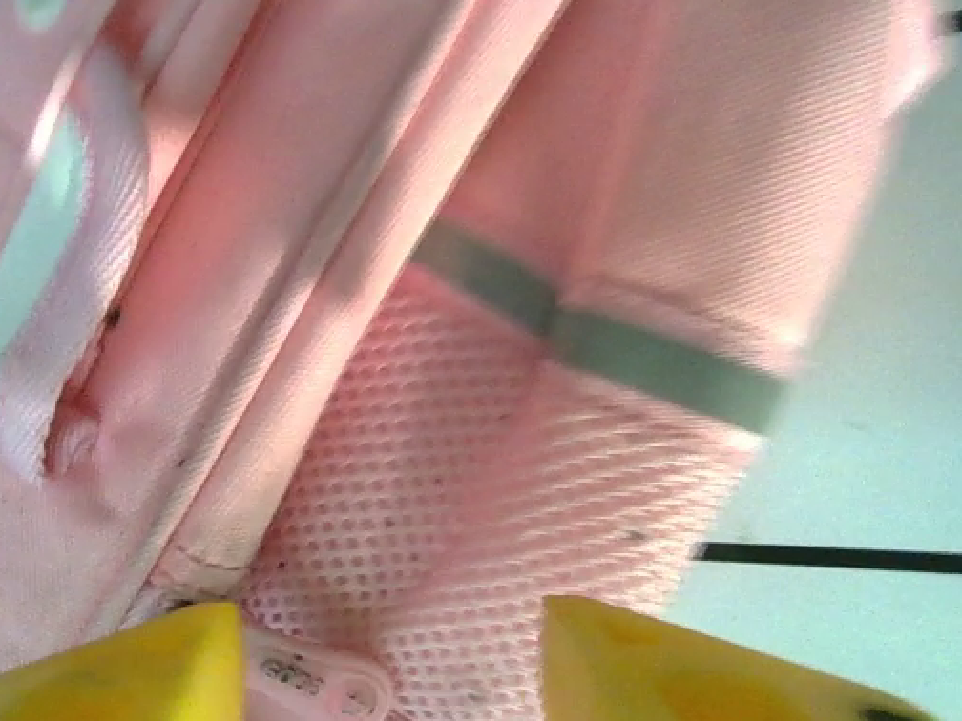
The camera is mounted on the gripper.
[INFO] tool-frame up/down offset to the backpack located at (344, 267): 1.4 in up
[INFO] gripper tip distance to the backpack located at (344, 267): 2.1 in
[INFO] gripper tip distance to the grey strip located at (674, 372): 2.2 in
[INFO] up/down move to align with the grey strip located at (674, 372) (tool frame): 0.9 in up
